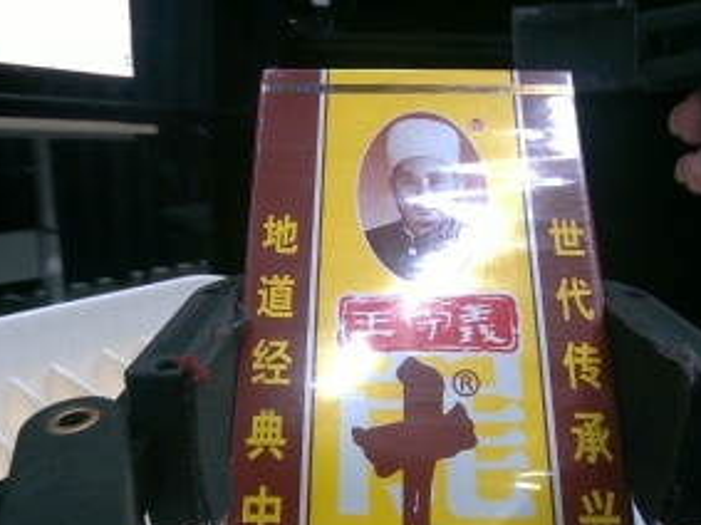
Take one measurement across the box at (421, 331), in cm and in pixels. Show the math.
Actual size ≈ 5.0 cm
Endpoints: (248, 331), (603, 331)
Size in pixels = 603 − 248 = 355 px
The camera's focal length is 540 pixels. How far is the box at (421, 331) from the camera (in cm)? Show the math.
Distance from the camera = focal length × actual size / size in pixels = 540 × 5.0 / 355 = 7.6 cm
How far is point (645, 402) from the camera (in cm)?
6.7
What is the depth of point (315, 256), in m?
0.081
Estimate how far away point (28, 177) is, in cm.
184.7
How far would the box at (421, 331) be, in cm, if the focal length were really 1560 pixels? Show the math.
Distance from the camera = focal length × actual size / size in pixels = 1560 × 5.0 / 355 = 22.0 cm
